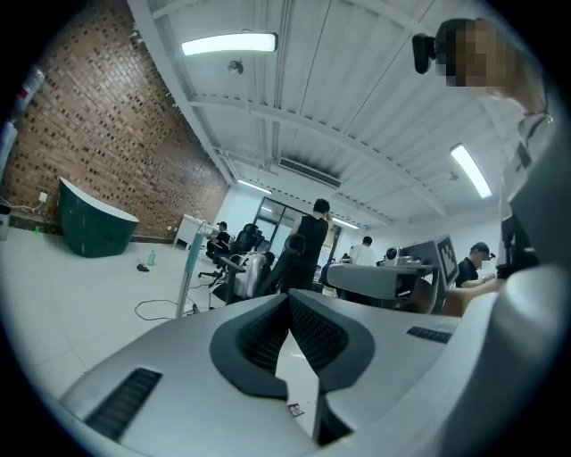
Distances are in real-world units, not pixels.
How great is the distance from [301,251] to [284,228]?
3.760 m

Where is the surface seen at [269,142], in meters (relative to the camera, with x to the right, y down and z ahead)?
(-0.370, -1.714, 2.516)

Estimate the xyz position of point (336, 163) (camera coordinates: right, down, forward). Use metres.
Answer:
(0.996, -1.246, 2.506)

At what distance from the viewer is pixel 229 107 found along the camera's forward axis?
167.9 centimetres

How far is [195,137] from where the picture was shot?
2264 mm

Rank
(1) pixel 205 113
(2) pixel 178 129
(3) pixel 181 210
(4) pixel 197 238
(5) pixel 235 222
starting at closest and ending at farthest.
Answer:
(4) pixel 197 238 < (2) pixel 178 129 < (1) pixel 205 113 < (3) pixel 181 210 < (5) pixel 235 222

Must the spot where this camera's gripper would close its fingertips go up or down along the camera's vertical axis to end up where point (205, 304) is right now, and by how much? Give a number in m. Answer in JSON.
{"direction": "down", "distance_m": 0.877}

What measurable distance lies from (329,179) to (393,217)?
254.7 centimetres

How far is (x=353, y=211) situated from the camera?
4.216 metres

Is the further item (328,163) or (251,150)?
(251,150)

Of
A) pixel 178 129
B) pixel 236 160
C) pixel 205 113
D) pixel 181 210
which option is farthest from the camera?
pixel 236 160

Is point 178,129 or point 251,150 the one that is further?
point 251,150

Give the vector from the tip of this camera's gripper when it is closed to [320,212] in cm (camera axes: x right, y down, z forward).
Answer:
(38.4, -19.8, 145.6)

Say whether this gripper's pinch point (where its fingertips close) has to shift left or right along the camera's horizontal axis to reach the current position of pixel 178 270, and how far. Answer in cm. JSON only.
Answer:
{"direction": "left", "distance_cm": 174.6}

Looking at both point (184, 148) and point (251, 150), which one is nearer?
point (184, 148)

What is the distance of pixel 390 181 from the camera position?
226.1 centimetres

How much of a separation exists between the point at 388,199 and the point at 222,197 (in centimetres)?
520.3

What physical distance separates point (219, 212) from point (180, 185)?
88.28 inches

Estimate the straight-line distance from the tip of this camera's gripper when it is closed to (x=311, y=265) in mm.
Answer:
1424

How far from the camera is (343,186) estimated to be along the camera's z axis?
10.383ft

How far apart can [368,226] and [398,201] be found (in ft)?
7.226

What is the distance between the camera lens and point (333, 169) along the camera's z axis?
270.0 centimetres

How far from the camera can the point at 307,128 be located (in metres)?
1.715

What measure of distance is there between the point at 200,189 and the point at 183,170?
2.916ft

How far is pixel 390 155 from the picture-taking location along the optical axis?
1749 millimetres

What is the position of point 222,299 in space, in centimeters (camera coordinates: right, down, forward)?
(-53.6, 61.4, 96.1)

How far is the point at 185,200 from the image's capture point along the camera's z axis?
9.171ft
